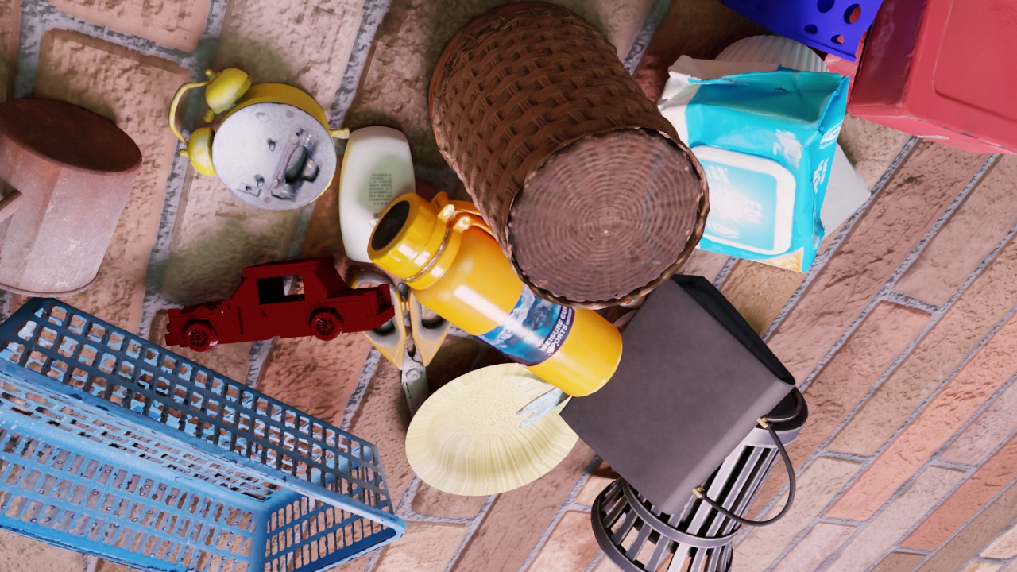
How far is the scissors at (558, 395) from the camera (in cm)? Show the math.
Opposite edges: (520, 418), (633, 313)
Real size across the view ≈ 15.0 cm
Size in the image = sqrt((633 - 520)^2 + (418 - 313)^2) = 154 px
Focal length ≈ 730 px
Distance from the camera = focal length * real size / size in the image = 730 * 15.0 / 154 = 71.1 cm
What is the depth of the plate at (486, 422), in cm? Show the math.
Opposite edges: (406, 435), (578, 435)
Real size across the view ≈ 17.7 cm
Size in the image = 578 - 406 = 172 px
Distance from the camera = focal length * real size / size in the image = 730 * 17.7 / 172 = 75.1 cm
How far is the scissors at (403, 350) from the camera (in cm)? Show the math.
Opposite edges: (355, 273), (427, 398)
Real size across the view ≈ 13.6 cm
Size in the image = sqrt((427 - 355)^2 + (398 - 273)^2) = 144 px
Distance from the camera = focal length * real size / size in the image = 730 * 13.6 / 144 = 68.9 cm
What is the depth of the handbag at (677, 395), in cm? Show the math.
Opposite edges: (744, 318), (609, 465)
Real size across the view ≈ 17.5 cm
Size in the image = sqrt((744 - 609)^2 + (465 - 318)^2) = 200 px
Distance from the camera = focal length * real size / size in the image = 730 * 17.5 / 200 = 63.9 cm
